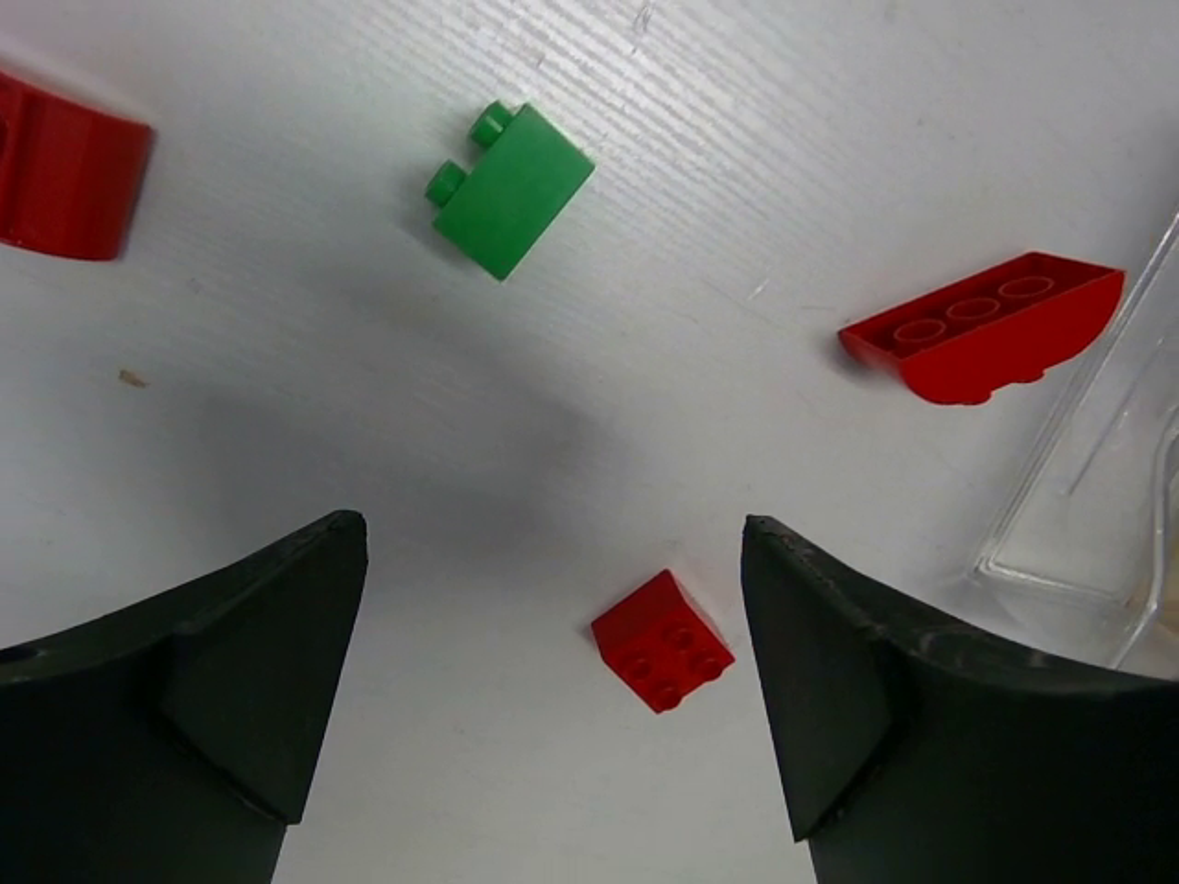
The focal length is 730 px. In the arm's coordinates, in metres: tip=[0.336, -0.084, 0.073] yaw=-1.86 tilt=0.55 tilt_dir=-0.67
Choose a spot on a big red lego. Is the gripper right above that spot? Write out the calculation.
Big red lego: pixel (65, 166)
Spot straight below the gripper: (511, 431)
Error right in the picture: about -0.091 m
Error up in the picture: about 0.071 m
Picture right, in the arm's axes = (cos(yaw), sin(yaw)) = (cos(-1.86), sin(-1.86)) = (-0.285, -0.958)
Picture up, in the arm's axes = (-sin(yaw), cos(yaw)) = (0.958, -0.285)
Move = error right * picture right + error up * picture up = -0.091 * (-0.285, -0.958) + 0.071 * (0.958, -0.285) = (0.094, 0.067) m
Goal = tip + move = (0.336, -0.084) + (0.094, 0.067) = (0.430, -0.017) m
Distance to move = sqrt(0.094^2 + 0.067^2) = 0.115 m
Lined up (within 0.02 m)? 0.115 >= 0.02, so no
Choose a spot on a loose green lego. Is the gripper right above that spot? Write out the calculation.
Loose green lego: pixel (513, 190)
Spot straight below the gripper: (511, 431)
Error right in the picture: about -0.002 m
Error up in the picture: about 0.065 m
Picture right, in the arm's axes = (cos(yaw), sin(yaw)) = (cos(-1.86), sin(-1.86)) = (-0.285, -0.958)
Picture up, in the arm's axes = (-sin(yaw), cos(yaw)) = (0.958, -0.285)
Move = error right * picture right + error up * picture up = -0.002 * (-0.285, -0.958) + 0.065 * (0.958, -0.285) = (0.063, -0.017) m
Goal = tip + move = (0.336, -0.084) + (0.063, -0.017) = (0.399, -0.101) m
Distance to move = sqrt(0.063^2 + (-0.017)^2) = 0.065 m
Lined up (within 0.02 m)? 0.065 >= 0.02, so no
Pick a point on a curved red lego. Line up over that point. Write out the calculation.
Curved red lego: pixel (986, 326)
Spot straight below the gripper: (511, 431)
Error right in the picture: about 0.118 m
Error up in the picture: about 0.032 m
Picture right, in the arm's axes = (cos(yaw), sin(yaw)) = (cos(-1.86), sin(-1.86)) = (-0.285, -0.958)
Picture up, in the arm's axes = (-sin(yaw), cos(yaw)) = (0.958, -0.285)
Move = error right * picture right + error up * picture up = 0.118 * (-0.285, -0.958) + 0.032 * (0.958, -0.285) = (-0.003, -0.122) m
Goal = tip + move = (0.336, -0.084) + (-0.003, -0.122) = (0.333, -0.206) m
Distance to move = sqrt((-0.003)^2 + (-0.122)^2) = 0.122 m
Already lined up (within 0.02 m)? 0.122 >= 0.02, so no
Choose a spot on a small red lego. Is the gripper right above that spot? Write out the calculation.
Small red lego: pixel (662, 638)
Spot straight below the gripper: (511, 431)
Error right in the picture: about 0.041 m
Error up in the picture: about -0.064 m
Picture right, in the arm's axes = (cos(yaw), sin(yaw)) = (cos(-1.86), sin(-1.86)) = (-0.285, -0.958)
Picture up, in the arm's axes = (-sin(yaw), cos(yaw)) = (0.958, -0.285)
Move = error right * picture right + error up * picture up = 0.041 * (-0.285, -0.958) + (-0.064) * (0.958, -0.285) = (-0.073, -0.021) m
Goal = tip + move = (0.336, -0.084) + (-0.073, -0.021) = (0.263, -0.105) m
Distance to move = sqrt((-0.073)^2 + (-0.021)^2) = 0.076 m
Lined up (within 0.02 m)? 0.076 >= 0.02, so no
